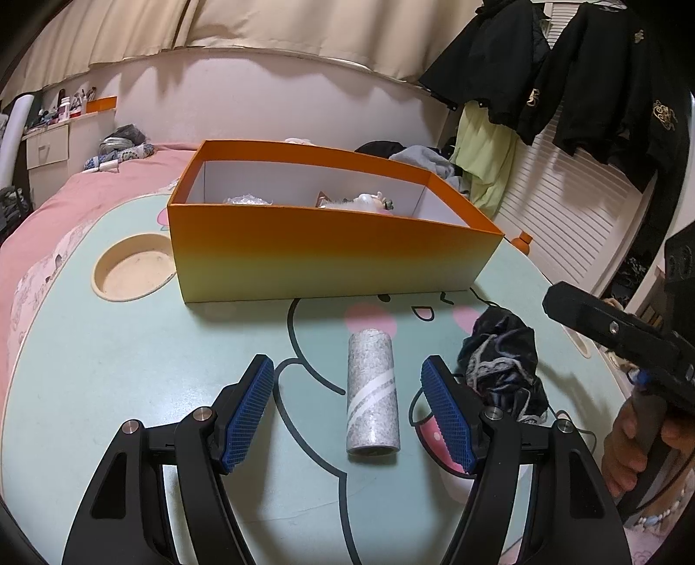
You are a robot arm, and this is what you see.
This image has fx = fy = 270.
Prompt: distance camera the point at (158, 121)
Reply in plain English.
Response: It's 91.3 cm away.

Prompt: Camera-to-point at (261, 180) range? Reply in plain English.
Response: Depth: 22.1 cm.

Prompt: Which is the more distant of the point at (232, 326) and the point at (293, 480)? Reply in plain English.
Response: The point at (232, 326) is farther.

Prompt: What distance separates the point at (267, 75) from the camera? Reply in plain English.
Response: 93.7 cm from the camera.

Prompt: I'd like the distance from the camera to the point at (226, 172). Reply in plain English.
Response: 20.7 cm, roughly.

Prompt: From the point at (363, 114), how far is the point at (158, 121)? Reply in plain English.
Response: Somewhere around 109.7 cm.

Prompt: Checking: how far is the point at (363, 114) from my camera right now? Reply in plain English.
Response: The depth is 117.5 cm.

